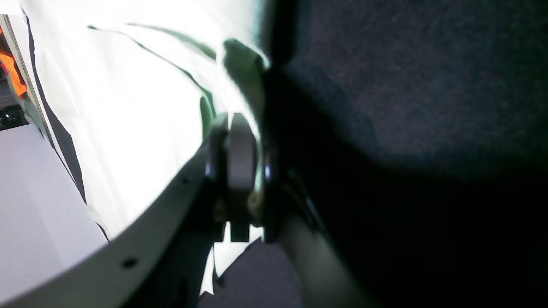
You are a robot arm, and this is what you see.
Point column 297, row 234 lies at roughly 8.1 centimetres from the camera.
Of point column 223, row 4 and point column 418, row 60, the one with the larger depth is point column 223, row 4.
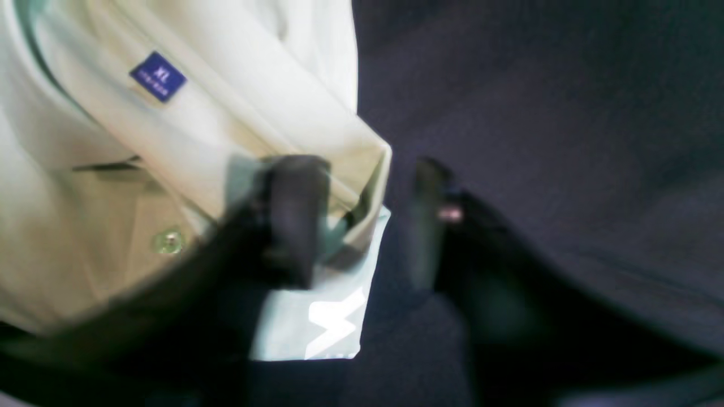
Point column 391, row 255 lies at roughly 18.2 centimetres from the camera.
